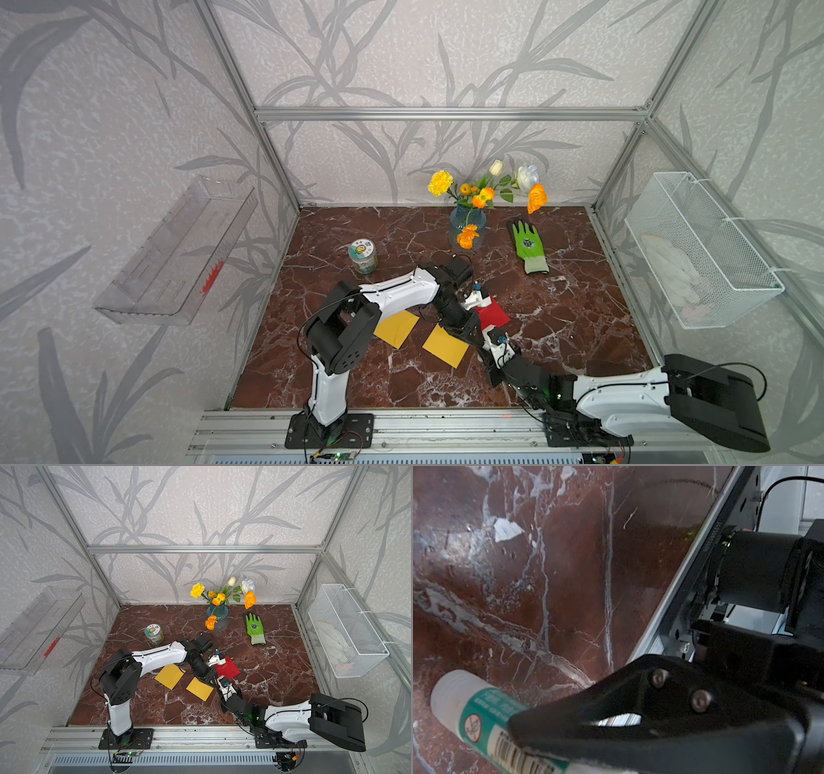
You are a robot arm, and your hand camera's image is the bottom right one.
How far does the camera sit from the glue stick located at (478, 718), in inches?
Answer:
4.5 inches
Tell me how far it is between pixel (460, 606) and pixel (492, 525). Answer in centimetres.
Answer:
3.5 centimetres
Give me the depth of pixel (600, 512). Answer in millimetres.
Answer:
202 millimetres
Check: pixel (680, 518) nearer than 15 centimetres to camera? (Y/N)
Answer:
N
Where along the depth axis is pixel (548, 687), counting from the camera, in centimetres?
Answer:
19.4 centimetres
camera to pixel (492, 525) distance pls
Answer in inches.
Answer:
5.5 inches
